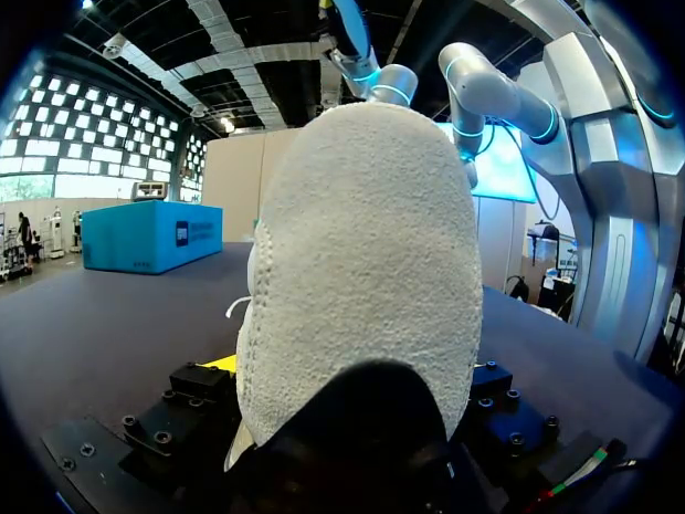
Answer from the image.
For the spot at <506, 111> versus the spot at <432, 73>, the deeper object is the spot at <432, 73>.
For the spot at <198, 108> versus the spot at <239, 213>, the deeper object is the spot at <198, 108>.
For the spot at <187, 164> versus the spot at <276, 145>, the deeper object is the spot at <187, 164>.
The Euclidean distance from the spot at <276, 145> to the spot at <506, 111> measures 8 ft.
